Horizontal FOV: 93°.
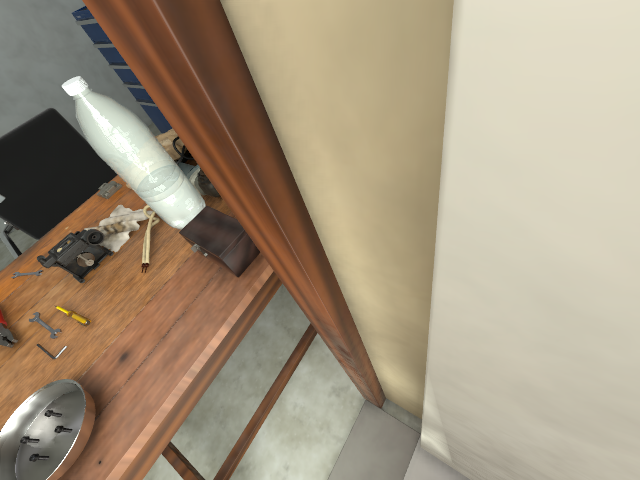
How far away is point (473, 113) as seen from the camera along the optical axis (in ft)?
0.225

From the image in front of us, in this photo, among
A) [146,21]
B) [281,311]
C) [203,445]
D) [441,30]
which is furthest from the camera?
[281,311]

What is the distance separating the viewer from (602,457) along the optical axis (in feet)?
0.616

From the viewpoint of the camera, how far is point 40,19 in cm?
221.1

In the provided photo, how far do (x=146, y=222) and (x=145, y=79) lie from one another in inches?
25.27

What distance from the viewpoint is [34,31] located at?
220.4 cm

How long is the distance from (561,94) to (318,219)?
259mm

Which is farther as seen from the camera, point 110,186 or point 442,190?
point 110,186

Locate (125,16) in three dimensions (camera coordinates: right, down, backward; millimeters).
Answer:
(-106, -122, -164)

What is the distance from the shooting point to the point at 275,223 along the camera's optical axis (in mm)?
275

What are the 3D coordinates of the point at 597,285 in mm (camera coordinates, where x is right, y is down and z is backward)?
(80, 13, -87)

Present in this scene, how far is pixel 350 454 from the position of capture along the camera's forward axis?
986 millimetres

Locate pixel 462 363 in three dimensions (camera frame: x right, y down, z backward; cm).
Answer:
(9.1, 7.9, -19.3)

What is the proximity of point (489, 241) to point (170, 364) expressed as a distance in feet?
1.791

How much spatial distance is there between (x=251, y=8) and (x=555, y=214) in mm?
178

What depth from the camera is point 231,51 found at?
0.186m

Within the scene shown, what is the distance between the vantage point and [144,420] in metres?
0.455

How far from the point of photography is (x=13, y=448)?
461 millimetres

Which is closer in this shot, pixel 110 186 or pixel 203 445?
pixel 110 186

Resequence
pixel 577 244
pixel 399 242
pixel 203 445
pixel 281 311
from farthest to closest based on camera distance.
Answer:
pixel 281 311 > pixel 203 445 > pixel 399 242 > pixel 577 244

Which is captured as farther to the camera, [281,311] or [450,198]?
[281,311]

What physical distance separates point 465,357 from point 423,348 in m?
0.284

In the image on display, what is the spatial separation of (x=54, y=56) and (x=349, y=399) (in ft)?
10.463
